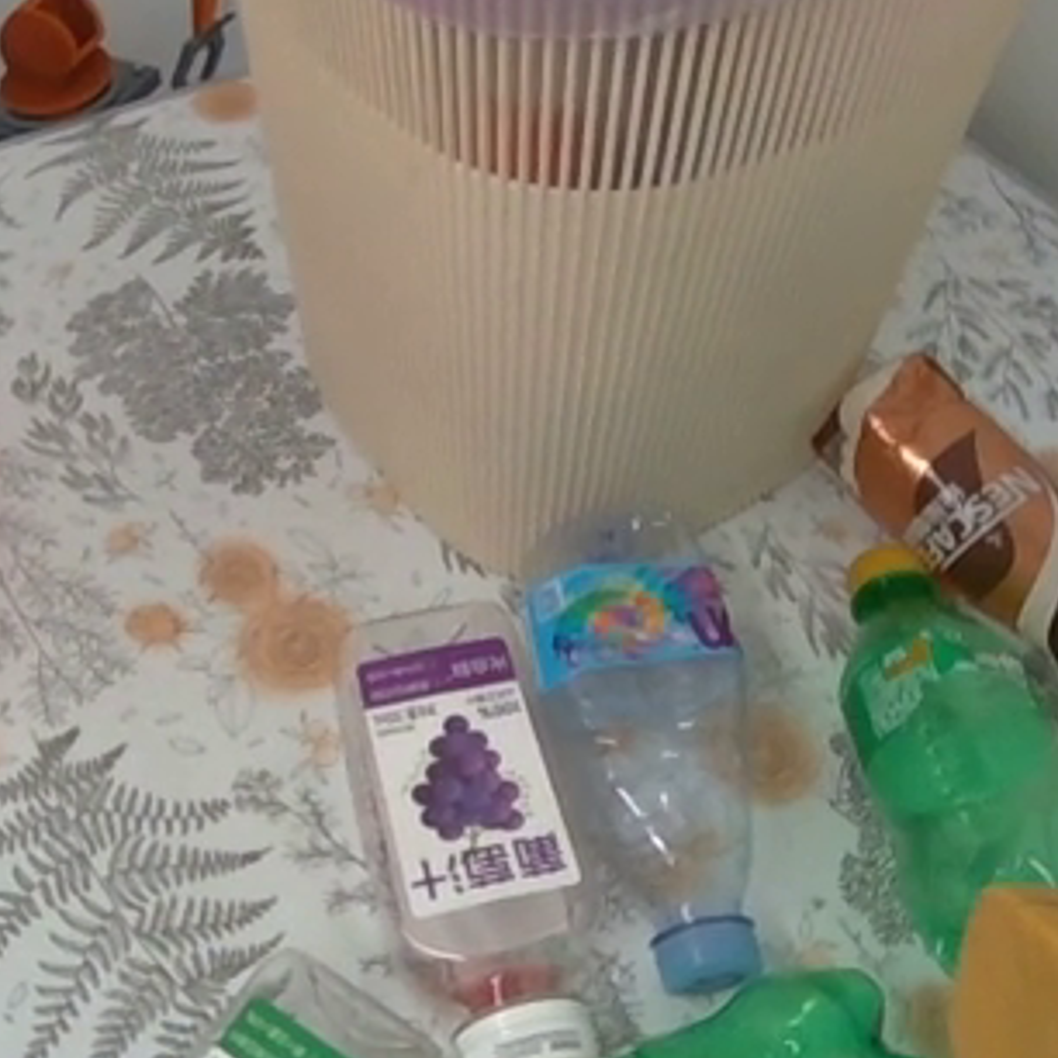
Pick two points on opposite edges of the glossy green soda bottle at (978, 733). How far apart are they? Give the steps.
Actual size ≈ 6.1 cm
Edge pixels: (867, 779), (1046, 706)
Size in pixels = √((1046 - 867)² + (779 - 706)²) = 193 px
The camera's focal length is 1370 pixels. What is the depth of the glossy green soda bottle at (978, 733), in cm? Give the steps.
Distance from the camera = focal length · actual size / size in pixels = 1370 · 6.1 / 193 = 43.3 cm
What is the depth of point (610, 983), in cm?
42.9
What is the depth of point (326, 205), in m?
0.474
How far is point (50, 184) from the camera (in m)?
0.708
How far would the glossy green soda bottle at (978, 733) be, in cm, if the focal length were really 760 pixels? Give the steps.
Distance from the camera = focal length · actual size / size in pixels = 760 · 6.1 / 193 = 24.0 cm
